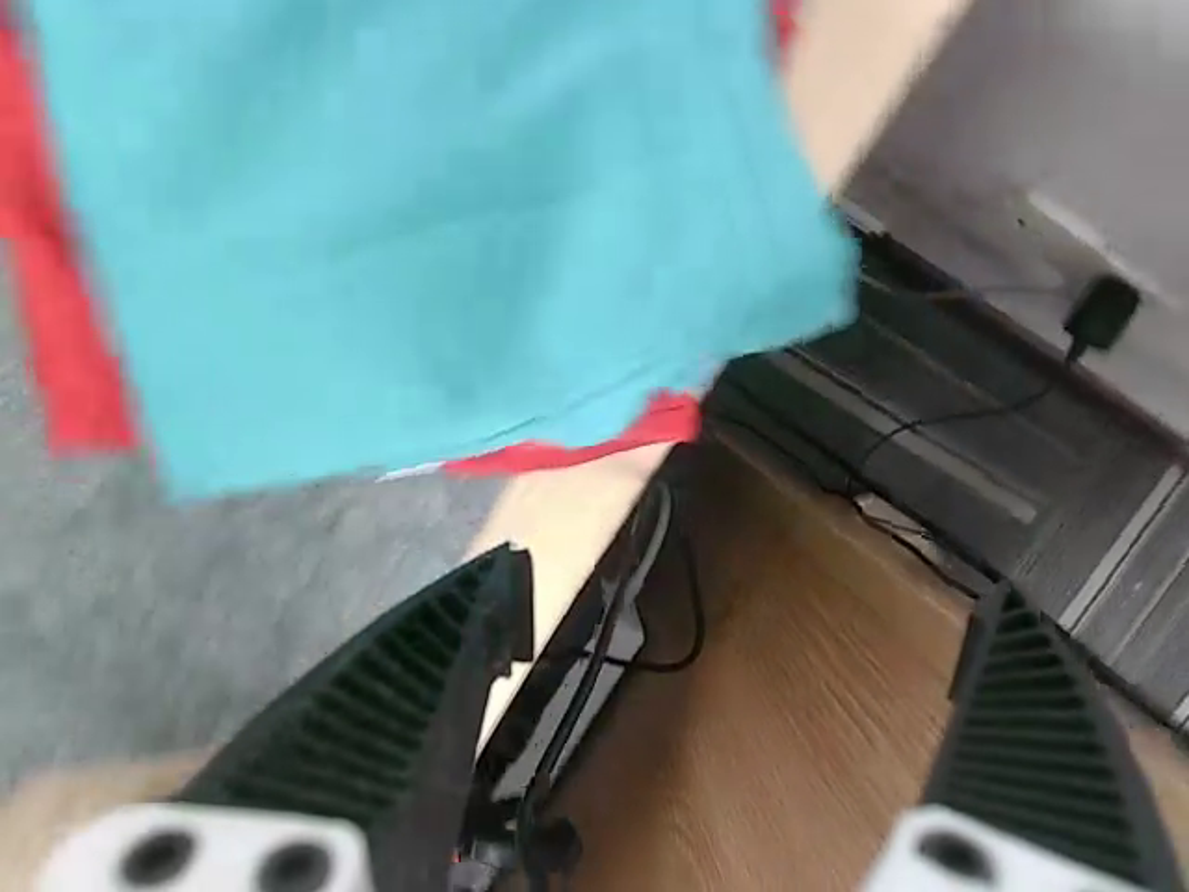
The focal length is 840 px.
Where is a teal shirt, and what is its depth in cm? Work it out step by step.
Position in the image: (428, 225)
Opposite edges: (88, 251), (803, 159)
Size in the image = √((803 − 88)² + (251 − 159)²) = 721 px
Physical size ≈ 18.9 cm
Distance = focal length × physical size / size in the image = 840 × 18.9 / 721 = 22.0 cm
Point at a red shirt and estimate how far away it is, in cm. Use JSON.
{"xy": [73, 354], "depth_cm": 21.6}
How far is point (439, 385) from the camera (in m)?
0.230
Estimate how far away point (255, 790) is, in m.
0.081
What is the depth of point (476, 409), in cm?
23.2
